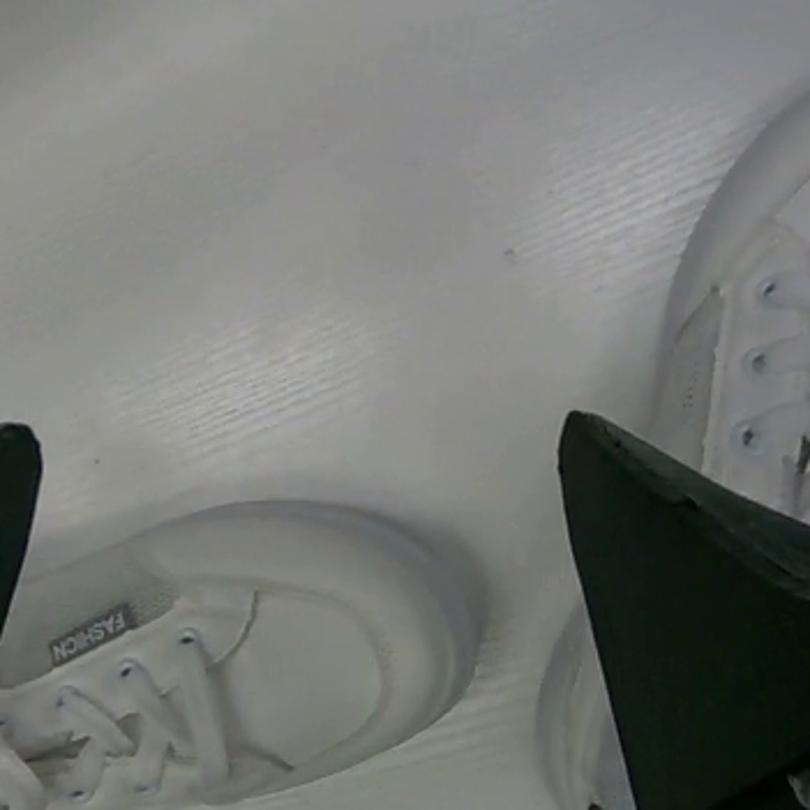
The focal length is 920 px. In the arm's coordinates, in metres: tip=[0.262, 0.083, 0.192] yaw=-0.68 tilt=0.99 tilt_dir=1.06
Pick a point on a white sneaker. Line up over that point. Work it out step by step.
White sneaker: pixel (248, 649)
Spot straight below the gripper: (439, 424)
Gap right in the image ~ -0.050 m
Gap up in the image ~ -0.065 m
Image right, in the arm's axes = (cos(yaw), sin(yaw)) = (cos(-0.68), sin(-0.68)) = (0.778, -0.629)
Image up, in the arm's axes = (-sin(yaw), cos(yaw)) = (0.629, 0.778)
Move = gap right * image right + gap up * image up = -0.050 * (0.778, -0.629) + (-0.065) * (0.629, 0.778) = (-0.080, -0.019) m
Target = tip + move = (0.262, 0.083) + (-0.080, -0.019) = (0.182, 0.064) m
Length of the move = sqrt((-0.080)**2 + (-0.019)**2) = 0.082 m
Lined up already (within 0.02 m)? 0.082 >= 0.02, so no
